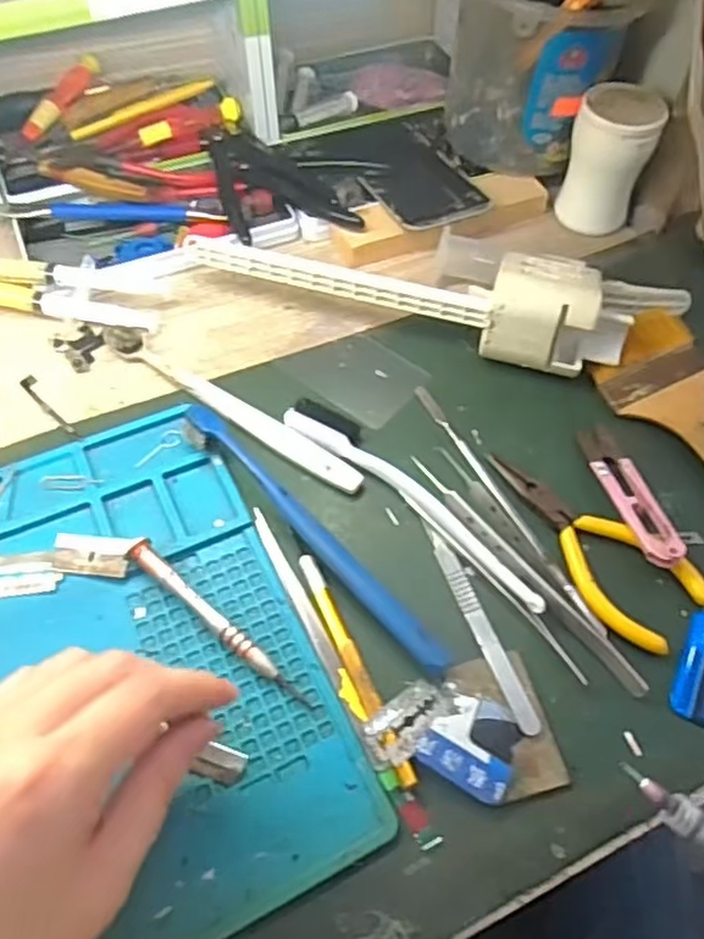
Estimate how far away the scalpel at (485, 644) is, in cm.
34.2
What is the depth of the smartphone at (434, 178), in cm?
52.3
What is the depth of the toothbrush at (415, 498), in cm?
37.5
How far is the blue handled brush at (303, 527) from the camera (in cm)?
35.8
